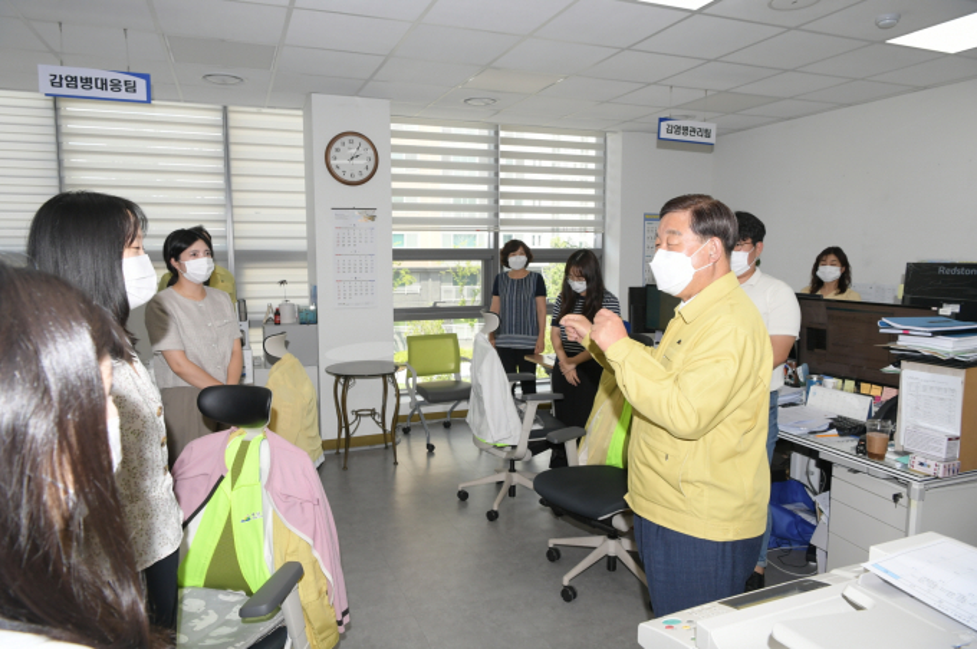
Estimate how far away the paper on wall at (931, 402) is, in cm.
218.9
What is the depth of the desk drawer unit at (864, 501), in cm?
233.0
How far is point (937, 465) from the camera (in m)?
2.162
